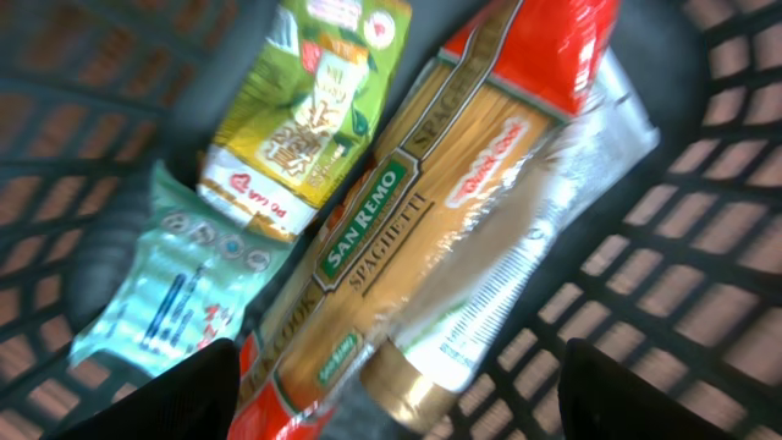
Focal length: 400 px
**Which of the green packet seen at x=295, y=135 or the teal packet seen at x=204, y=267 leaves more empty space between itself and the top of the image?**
the teal packet

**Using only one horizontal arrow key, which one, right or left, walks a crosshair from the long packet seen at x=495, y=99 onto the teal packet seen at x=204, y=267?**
left

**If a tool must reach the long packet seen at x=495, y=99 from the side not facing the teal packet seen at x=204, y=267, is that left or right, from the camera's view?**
right

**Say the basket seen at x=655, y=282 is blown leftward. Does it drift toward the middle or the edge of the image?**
the middle

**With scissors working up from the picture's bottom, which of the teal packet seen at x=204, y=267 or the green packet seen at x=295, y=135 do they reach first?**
the teal packet

